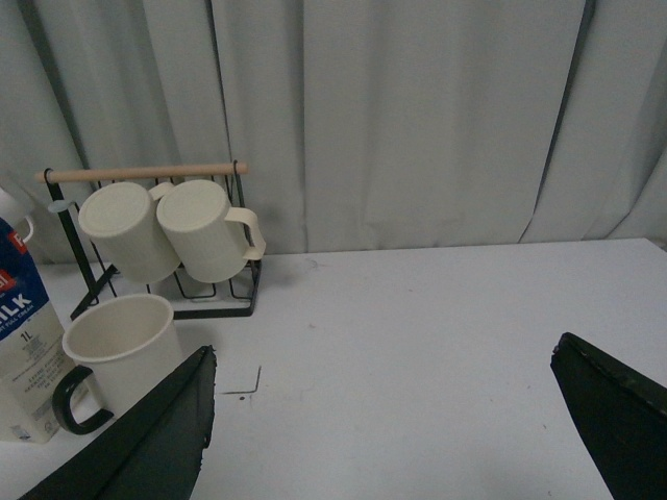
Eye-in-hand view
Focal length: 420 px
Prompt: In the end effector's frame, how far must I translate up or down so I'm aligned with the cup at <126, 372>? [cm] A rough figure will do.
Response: down 20 cm

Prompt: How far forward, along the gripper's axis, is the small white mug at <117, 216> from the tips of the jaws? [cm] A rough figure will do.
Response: about 31 cm

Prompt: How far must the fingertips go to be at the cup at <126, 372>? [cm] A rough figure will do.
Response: about 33 cm

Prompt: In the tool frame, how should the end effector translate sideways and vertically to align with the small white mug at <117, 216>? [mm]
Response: left 233 mm; down 109 mm

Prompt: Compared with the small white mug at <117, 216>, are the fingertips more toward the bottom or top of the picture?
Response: bottom

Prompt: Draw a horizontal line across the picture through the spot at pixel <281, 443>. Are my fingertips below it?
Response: no

